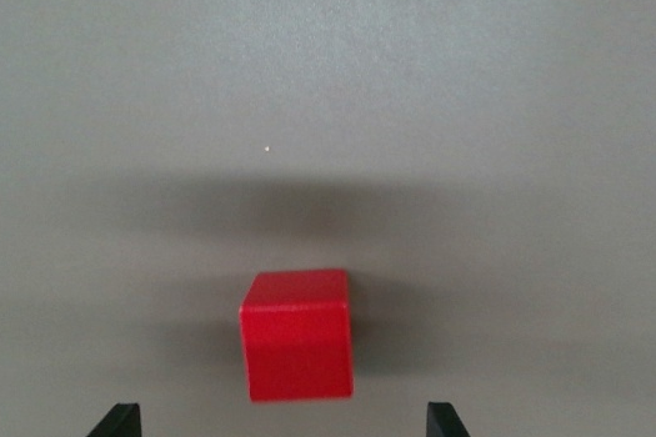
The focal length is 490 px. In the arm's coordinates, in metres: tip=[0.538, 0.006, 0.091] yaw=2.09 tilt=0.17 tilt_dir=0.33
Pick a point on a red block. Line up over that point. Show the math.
Red block: pixel (293, 312)
Spot straight below the gripper: (296, 336)
Gap right in the image ~ -0.001 m
Gap up in the image ~ 0.012 m
Image right, in the arm's axes = (cos(yaw), sin(yaw)) = (cos(2.09), sin(2.09)) = (-0.496, 0.868)
Image up, in the arm's axes = (-sin(yaw), cos(yaw)) = (-0.868, -0.496)
Move = gap right * image right + gap up * image up = -0.001 * (-0.496, 0.868) + 0.012 * (-0.868, -0.496) = (-0.010, -0.007) m
New position = tip + move = (0.538, 0.006) + (-0.010, -0.007) = (0.528, -0.001) m
Distance to move = sqrt((-0.010)**2 + (-0.007)**2) = 0.012 m
Lined up to begin with (within 0.02 m)? 0.012 < 0.02, so yes
